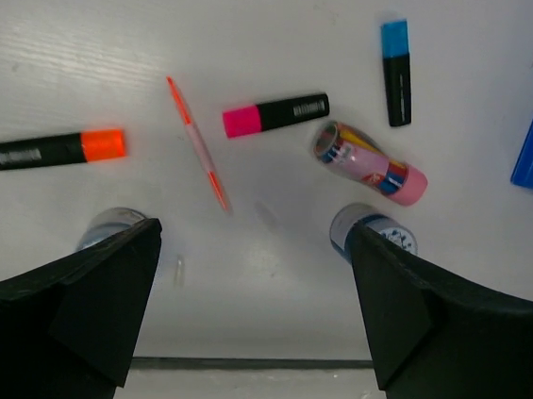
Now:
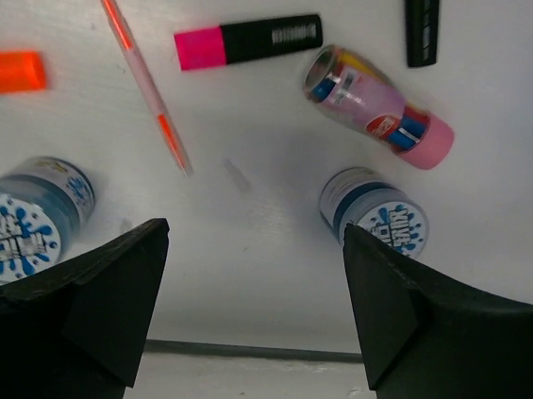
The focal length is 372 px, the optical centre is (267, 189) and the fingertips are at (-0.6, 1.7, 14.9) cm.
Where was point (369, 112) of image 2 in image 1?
[364, 168]
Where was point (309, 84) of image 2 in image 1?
[320, 148]
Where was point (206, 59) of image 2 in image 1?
[246, 129]
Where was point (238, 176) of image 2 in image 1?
[267, 215]
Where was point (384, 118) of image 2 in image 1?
[372, 175]
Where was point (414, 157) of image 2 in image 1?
[399, 197]
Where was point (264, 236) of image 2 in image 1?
[288, 262]
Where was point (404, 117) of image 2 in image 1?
[388, 172]
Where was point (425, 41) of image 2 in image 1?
[402, 108]
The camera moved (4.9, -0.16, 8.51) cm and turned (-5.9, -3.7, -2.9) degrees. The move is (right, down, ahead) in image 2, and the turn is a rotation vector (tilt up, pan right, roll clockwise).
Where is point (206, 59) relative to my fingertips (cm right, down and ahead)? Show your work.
Match in image 1: (246, 129)
Lens distortion: small
Corrected for the turn = (246, 129) rotated by (5.9, 3.7, 2.9) degrees = (274, 89)
Shift in x = 274 - 206 = 68 px
Pixels from centre = 274 - 267 = 7 px
Depth = (focal length * move right - pixels from centre * move ahead) / shift = (372 * 4.9 - 7 * 8.51) / 68 = (1822.8 - 59.57) / 68 = 1763.23 / 68 = 25.9 cm
Right of the camera = (x - centre x) * depth / focal length = (206 - 267) * 25.9 / 372 = -4.2 cm
Down from the camera = (y - centre y) * depth / focal length = (59 - 189) * 25.9 / 372 = -9.1 cm
From the fingertips = (right, down, depth) - fingertips = (-4.2, -9.1, 25.9) - (-0.6, 1.7, 14.9) = (-3.6, -10.8, 11.0) cm
If I closed now, would that point be between the fingertips? no
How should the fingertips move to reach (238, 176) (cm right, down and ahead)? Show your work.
Match in image 1: (267, 215)
Lens distortion: small
Corrected for the turn = (267, 215) rotated by (5.9, 3.7, 2.9) degrees = (291, 177)
Shift in x = 291 - 238 = 53 px
Pixels from centre = 291 - 267 = 24 px
Depth = (focal length * move right - pixels from centre * move ahead) / shift = (372 * 4.9 - 24 * 8.51) / 53 = (1822.8 - 204.24) / 53 = 1618.56 / 53 = 30.5 cm
Right of the camera = (x - centre x) * depth / focal length = (238 - 267) * 30.5 / 372 = -2.4 cm
Down from the camera = (y - centre y) * depth / focal length = (176 - 189) * 30.5 / 372 = -1.1 cm
From the fingertips = (right, down, depth) - fingertips = (-2.4, -1.1, 30.5) - (-0.6, 1.7, 14.9) = (-1.8, -2.8, 15.6) cm
If I closed now, would that point be between the fingertips? no
